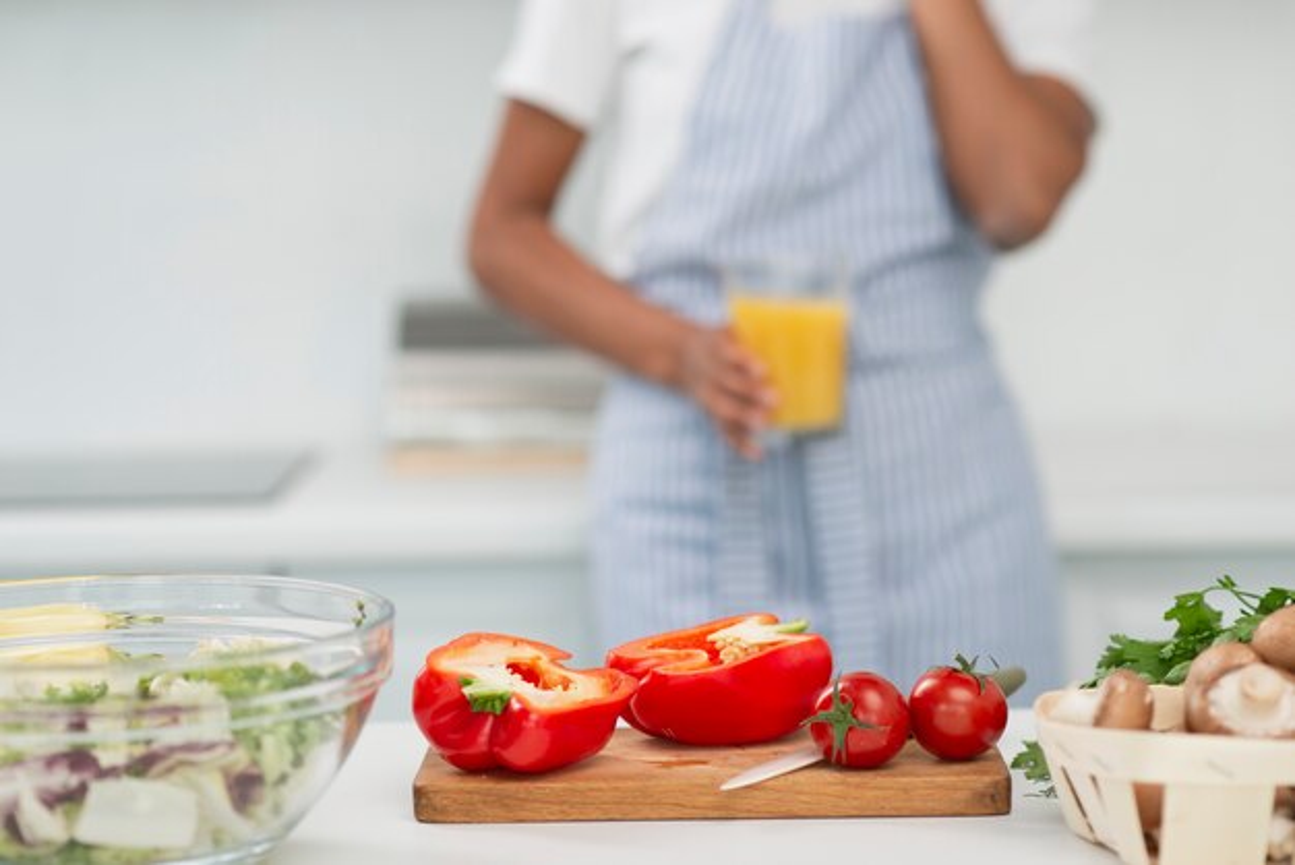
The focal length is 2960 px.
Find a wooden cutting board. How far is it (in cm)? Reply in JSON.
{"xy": [700, 783], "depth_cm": 126.2}
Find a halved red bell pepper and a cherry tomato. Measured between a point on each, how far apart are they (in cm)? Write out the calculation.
Halved red bell pepper: at (516, 704), depth ≈ 126.5 cm
Cherry tomato: at (956, 710), depth ≈ 127.4 cm
Offset across the image ≈ 18.9 cm
Depth offset = 127.4 - 126.5 = 0.9 cm
Total distance = √(offset across the image² + depth offset²) = √(18.9² + 0.9²) = 18.9 cm
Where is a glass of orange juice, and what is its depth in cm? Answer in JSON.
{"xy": [795, 336], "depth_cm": 195.6}
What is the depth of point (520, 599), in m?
2.346
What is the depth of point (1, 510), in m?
2.343
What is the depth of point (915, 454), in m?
2.111
